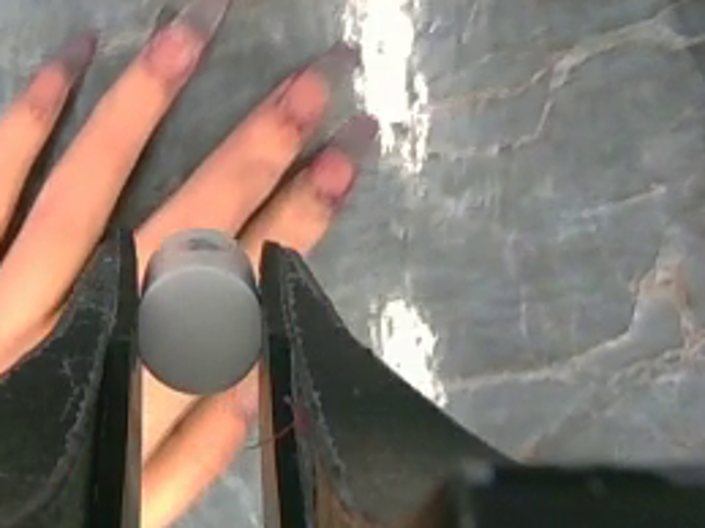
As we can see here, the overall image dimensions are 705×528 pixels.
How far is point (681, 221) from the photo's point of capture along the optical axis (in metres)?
0.265

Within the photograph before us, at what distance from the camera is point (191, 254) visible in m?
0.134

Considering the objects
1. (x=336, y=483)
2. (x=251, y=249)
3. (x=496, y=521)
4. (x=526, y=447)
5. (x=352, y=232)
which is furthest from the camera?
(x=526, y=447)

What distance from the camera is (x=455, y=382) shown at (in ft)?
0.909

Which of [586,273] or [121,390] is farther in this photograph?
[586,273]

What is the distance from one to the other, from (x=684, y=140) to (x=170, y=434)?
0.138 m

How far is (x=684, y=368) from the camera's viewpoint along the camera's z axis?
0.281m

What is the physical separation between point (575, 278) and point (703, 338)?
36 mm

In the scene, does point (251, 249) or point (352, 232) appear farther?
point (352, 232)

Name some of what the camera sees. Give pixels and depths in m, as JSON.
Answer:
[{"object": "round grey brush cap", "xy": [200, 317], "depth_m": 0.126}]

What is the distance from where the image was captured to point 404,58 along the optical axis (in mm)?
244

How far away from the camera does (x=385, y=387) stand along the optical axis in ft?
0.324

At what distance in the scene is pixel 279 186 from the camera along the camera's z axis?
24.4cm

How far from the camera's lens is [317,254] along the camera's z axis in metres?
0.261

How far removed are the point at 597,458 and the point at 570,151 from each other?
0.271 feet

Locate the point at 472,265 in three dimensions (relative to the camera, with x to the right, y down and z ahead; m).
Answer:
(0.028, 0.000, 0.265)

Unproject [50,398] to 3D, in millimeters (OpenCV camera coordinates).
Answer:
(-26, 12, 92)

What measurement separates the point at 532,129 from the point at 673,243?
46 millimetres
